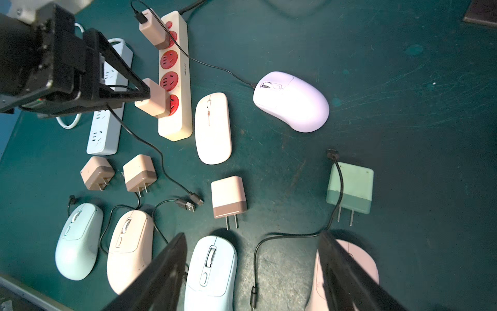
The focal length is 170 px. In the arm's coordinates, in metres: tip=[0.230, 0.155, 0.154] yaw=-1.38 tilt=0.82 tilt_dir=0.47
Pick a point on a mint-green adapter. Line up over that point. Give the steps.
Mint-green adapter: pixel (349, 188)
Where the gripper would land: (280, 225)
Error right in the image ≈ 0.082 m
Error up in the image ≈ 0.040 m
Image right, in the arm's axes = (cos(yaw), sin(yaw)) = (cos(-1.38), sin(-1.38)) = (0.190, -0.982)
Image up, in the arm's axes = (-sin(yaw), cos(yaw)) = (0.982, 0.190)
Move = error right × image right + error up × image up = 0.082 × (0.190, -0.982) + 0.040 × (0.982, 0.190) = (0.055, -0.073) m
New position = tip + move = (0.230, 0.155) + (0.055, -0.073) = (0.285, 0.082) m
Length of the move = √(0.055² + (-0.073)²) = 0.091 m
Lined up before the move (within 0.02 m)? 0.091 ≥ 0.02, so no
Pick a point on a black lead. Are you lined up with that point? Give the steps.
Black lead: pixel (215, 66)
Where the gripper would land: (280, 225)
Error right in the image ≈ -0.110 m
Error up in the image ≈ 0.261 m
Image right, in the arm's axes = (cos(yaw), sin(yaw)) = (cos(-1.38), sin(-1.38)) = (0.190, -0.982)
Image up, in the arm's axes = (-sin(yaw), cos(yaw)) = (0.982, 0.190)
Move = error right × image right + error up × image up = -0.110 × (0.190, -0.982) + 0.261 × (0.982, 0.190) = (0.235, 0.158) m
New position = tip + move = (0.230, 0.155) + (0.235, 0.158) = (0.465, 0.313) m
Length of the move = √(0.235² + 0.158²) = 0.283 m
Lined up (within 0.02 m)? 0.283 ≥ 0.02, so no
